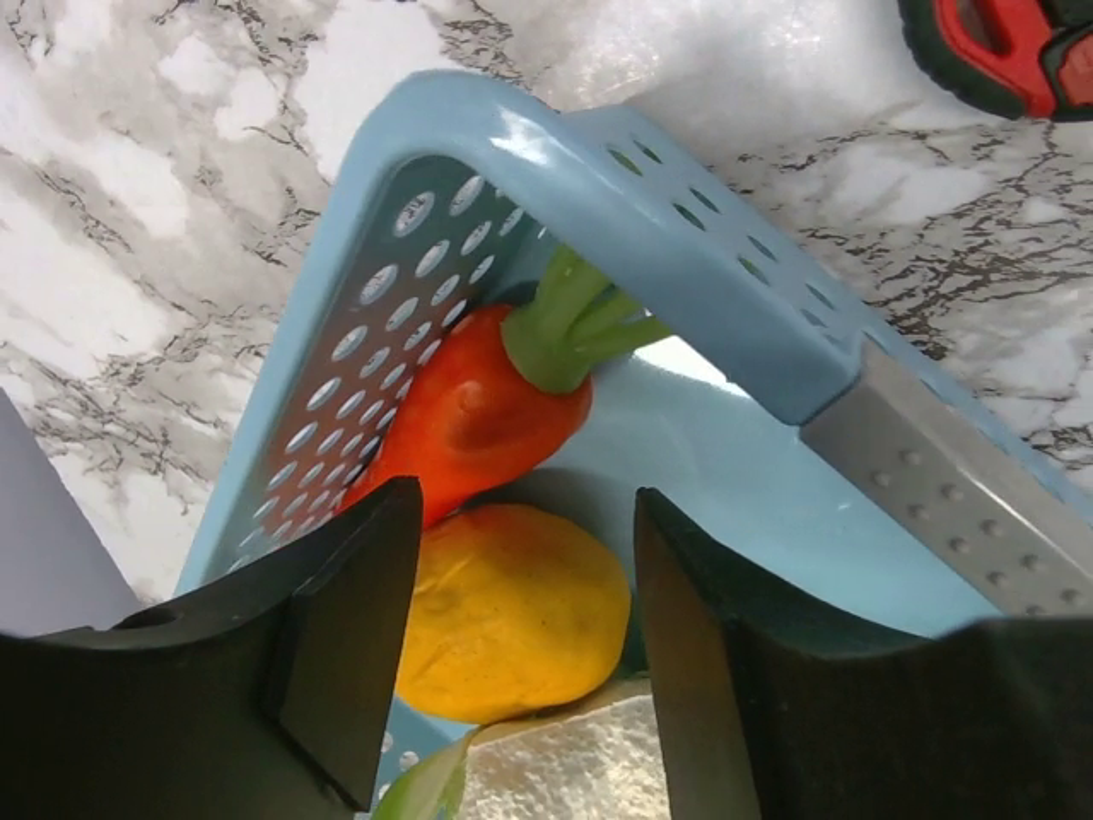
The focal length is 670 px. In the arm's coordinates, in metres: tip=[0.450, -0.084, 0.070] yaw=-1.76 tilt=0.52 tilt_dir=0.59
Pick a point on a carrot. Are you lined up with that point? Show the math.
Carrot: at (502, 393)
Going straight down, the gripper lands at: (564, 446)
Error right in the picture ≈ -0.012 m
Error up in the picture ≈ 0.018 m
Picture right, in the arm's axes = (cos(yaw), sin(yaw)) = (cos(-1.76), sin(-1.76)) = (-0.188, -0.982)
Picture up, in the arm's axes = (-sin(yaw), cos(yaw)) = (0.982, -0.188)
Move = error right × picture right + error up × picture up = -0.012 × (-0.188, -0.982) + 0.018 × (0.982, -0.188) = (0.020, 0.008) m
Target = tip + move = (0.450, -0.084) + (0.020, 0.008) = (0.470, -0.076) m
Distance to move = √(0.020² + 0.008²) = 0.022 m
Lined up (within 0.02 m)? 0.022 ≥ 0.02, so no
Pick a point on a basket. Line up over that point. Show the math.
Basket: at (844, 465)
Going straight down, the gripper lands at: (564, 446)
Error right in the picture ≈ 0.059 m
Error up in the picture ≈ 0.044 m, ignoring height (the point only appears below the landing spot because of the viewpoint)
Picture right, in the arm's axes = (cos(yaw), sin(yaw)) = (cos(-1.76), sin(-1.76)) = (-0.188, -0.982)
Picture up, in the arm's axes = (-sin(yaw), cos(yaw)) = (0.982, -0.188)
Move = error right × picture right + error up × picture up = 0.059 × (-0.188, -0.982) + 0.044 × (0.982, -0.188) = (0.032, -0.066) m
Target = tip + move = (0.450, -0.084) + (0.032, -0.066) = (0.482, -0.150) m
Distance to move = √(0.032² + (-0.066)²) = 0.073 m
Lined up before the move (within 0.02 m)? 0.073 ≥ 0.02, so no
